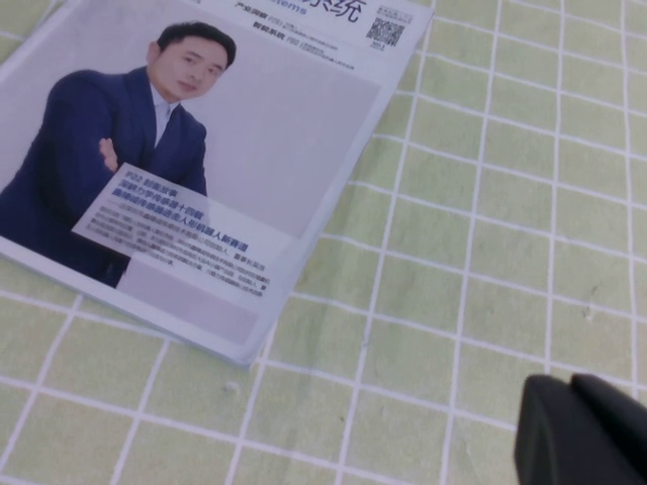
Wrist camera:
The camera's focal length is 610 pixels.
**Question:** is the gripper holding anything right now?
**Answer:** no, the dark gripper part in the corner doesn't seem to be holding anything.

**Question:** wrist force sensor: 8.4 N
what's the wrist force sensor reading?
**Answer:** the wrist force sensor reads 8.4 N.

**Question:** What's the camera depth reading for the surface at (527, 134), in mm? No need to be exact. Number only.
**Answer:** 401

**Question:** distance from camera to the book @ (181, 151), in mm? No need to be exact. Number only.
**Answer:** 350

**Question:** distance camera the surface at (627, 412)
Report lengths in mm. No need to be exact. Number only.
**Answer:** 97

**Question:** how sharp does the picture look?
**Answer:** a bit soft and hazy

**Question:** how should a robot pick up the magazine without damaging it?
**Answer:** slide a finger under one edge and pinch it gently so the cover doesn't crease.

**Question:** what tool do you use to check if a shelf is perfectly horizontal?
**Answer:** a spirit level

